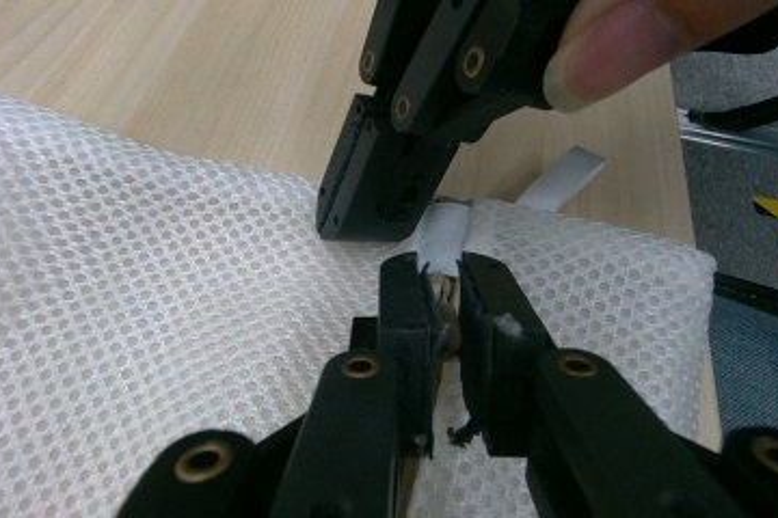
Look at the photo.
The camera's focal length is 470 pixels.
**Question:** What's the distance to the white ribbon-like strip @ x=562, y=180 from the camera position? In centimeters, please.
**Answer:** 14.1 centimeters

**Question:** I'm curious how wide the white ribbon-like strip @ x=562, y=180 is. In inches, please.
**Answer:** 0.5 inches

